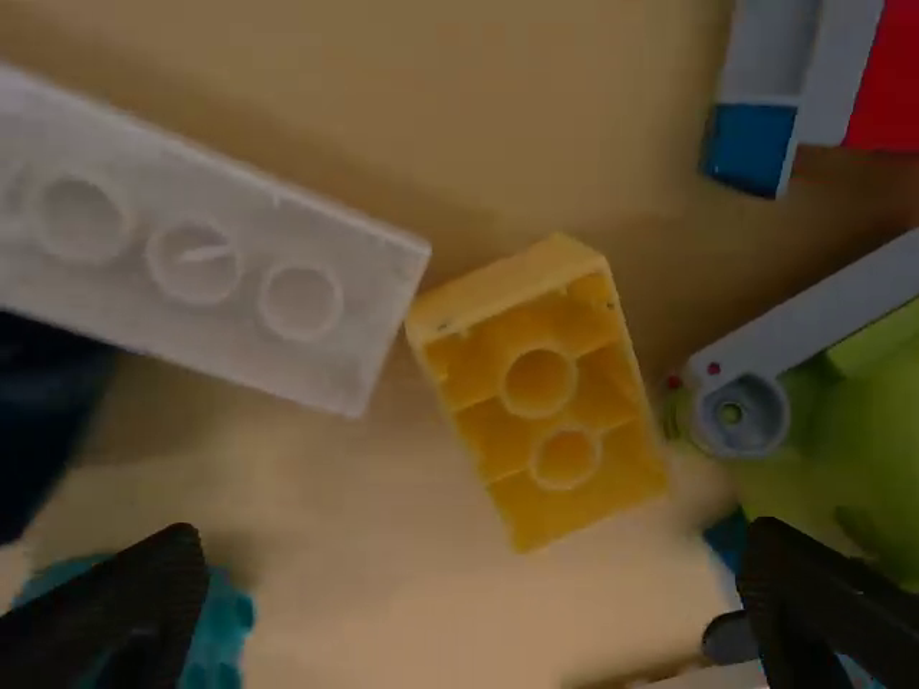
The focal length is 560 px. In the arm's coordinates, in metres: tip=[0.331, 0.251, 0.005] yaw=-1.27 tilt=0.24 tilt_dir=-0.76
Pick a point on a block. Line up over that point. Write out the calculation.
Block: pixel (521, 343)
Going straight down, the gripper lands at: (445, 463)
Offset right in the image ≈ 0.010 m
Offset up in the image ≈ 0.035 m
Image right, in the arm's axes = (cos(yaw), sin(yaw)) = (cos(-1.27), sin(-1.27)) = (0.296, -0.955)
Image up, in the arm's axes = (-sin(yaw), cos(yaw)) = (0.955, 0.296)
Move = offset right · image right + offset up · image up = 0.010 · (0.296, -0.955) + 0.035 · (0.955, 0.296) = (0.036, 0.001) m
New position = tip + move = (0.331, 0.251) + (0.036, 0.001) = (0.367, 0.252) m
Distance to move = √(0.036² + 0.001²) = 0.036 m
Lined up before the move (within 0.02 m)? 0.036 ≥ 0.02, so no
